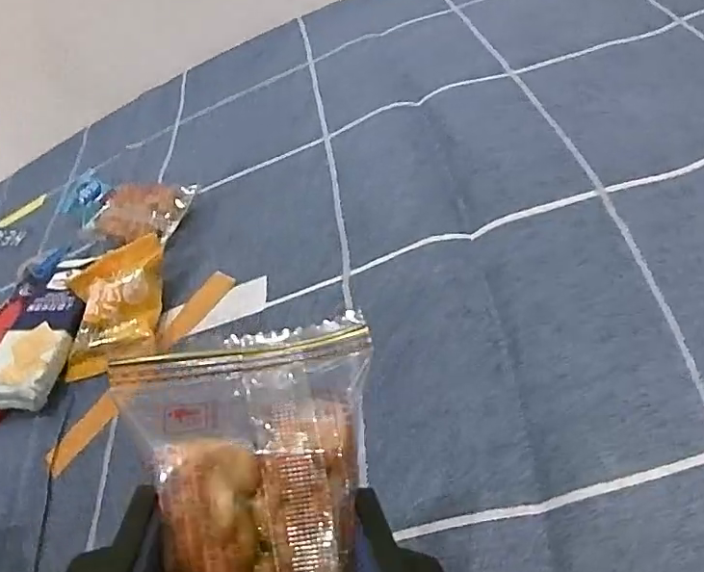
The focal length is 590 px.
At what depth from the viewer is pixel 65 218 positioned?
1.485ft

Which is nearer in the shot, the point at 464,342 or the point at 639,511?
the point at 639,511

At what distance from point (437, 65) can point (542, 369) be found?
0.242 metres

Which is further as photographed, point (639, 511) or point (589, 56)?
point (589, 56)

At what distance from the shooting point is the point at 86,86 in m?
0.548

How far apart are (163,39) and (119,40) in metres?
0.044

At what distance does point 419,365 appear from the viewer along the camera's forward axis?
0.224 meters

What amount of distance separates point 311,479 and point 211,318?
195 millimetres

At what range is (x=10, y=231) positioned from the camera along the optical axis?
0.492 m

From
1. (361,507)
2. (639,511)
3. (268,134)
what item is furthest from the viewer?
(268,134)

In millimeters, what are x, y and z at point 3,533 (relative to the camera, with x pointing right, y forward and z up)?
(-172, 240, -124)

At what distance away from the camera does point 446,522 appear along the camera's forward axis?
178 millimetres

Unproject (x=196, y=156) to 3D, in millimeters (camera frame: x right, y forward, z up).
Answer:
(-111, 418, 97)

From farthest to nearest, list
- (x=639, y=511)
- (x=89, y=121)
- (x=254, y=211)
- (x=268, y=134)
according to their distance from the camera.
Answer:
(x=89, y=121) → (x=268, y=134) → (x=254, y=211) → (x=639, y=511)

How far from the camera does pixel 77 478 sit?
249 millimetres

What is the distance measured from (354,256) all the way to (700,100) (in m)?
0.202

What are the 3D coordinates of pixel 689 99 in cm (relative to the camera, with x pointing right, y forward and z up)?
(17.9, 26.3, 10.0)

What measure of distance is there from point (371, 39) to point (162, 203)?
0.215 m

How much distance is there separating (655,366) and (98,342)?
25.8cm

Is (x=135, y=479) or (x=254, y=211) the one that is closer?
(x=135, y=479)

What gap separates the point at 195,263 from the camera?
1.069ft

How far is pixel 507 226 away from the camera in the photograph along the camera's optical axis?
0.255m

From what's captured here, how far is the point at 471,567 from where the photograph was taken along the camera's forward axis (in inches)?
6.48
